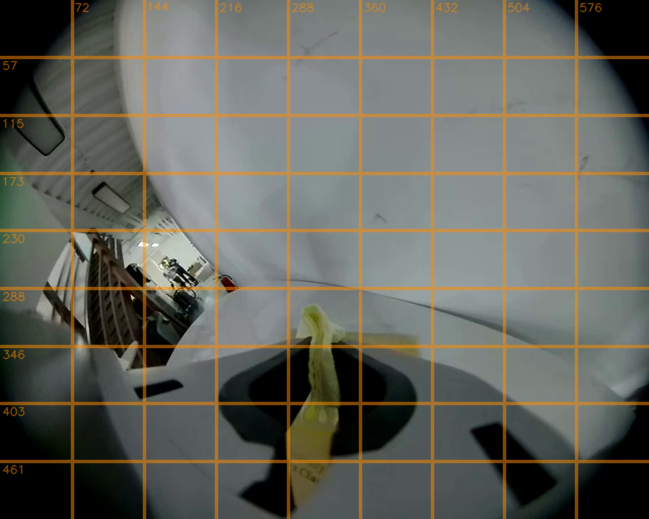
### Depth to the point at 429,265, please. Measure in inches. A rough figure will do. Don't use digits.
Five inches.

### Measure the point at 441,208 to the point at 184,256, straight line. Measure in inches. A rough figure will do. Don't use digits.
Two hundred five inches.

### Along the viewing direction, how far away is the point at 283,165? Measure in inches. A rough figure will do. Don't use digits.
Six inches.

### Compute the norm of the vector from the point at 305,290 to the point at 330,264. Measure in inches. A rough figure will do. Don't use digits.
Four inches.

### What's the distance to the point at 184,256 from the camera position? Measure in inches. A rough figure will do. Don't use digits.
One hundred thirty-five inches.

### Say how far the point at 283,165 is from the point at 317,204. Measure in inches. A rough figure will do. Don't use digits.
Two inches.

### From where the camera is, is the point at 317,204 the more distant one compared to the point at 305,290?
No.

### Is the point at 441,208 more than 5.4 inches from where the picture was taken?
No.

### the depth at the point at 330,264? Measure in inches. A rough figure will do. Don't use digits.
Nine inches.

